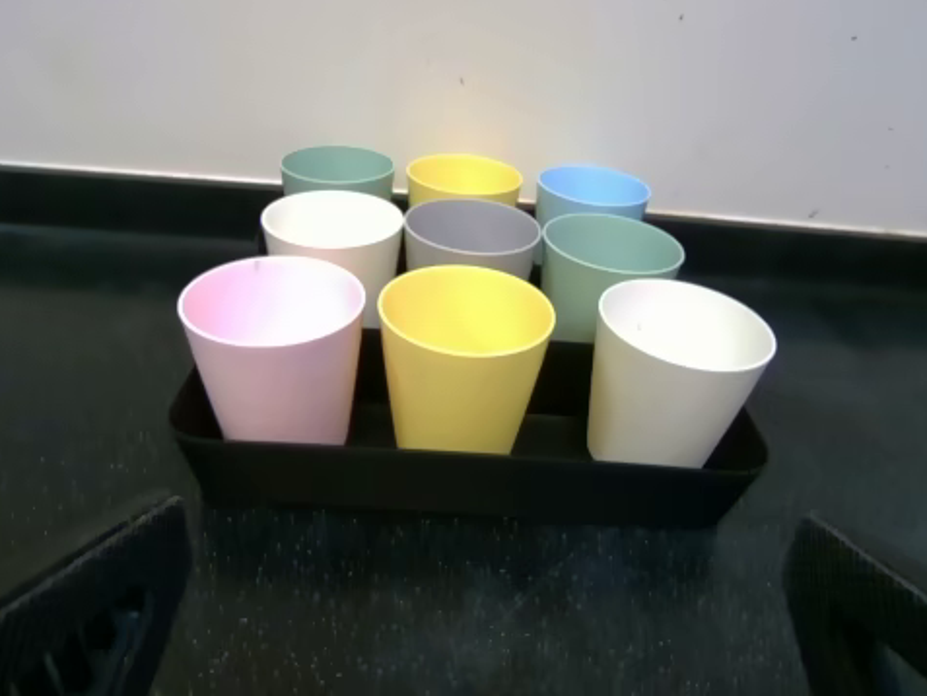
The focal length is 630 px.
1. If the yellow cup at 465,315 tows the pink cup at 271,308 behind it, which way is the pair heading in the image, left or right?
Right.
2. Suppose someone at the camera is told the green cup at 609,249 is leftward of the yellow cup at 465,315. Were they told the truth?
No.
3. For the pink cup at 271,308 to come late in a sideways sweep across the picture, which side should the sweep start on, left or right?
Right.
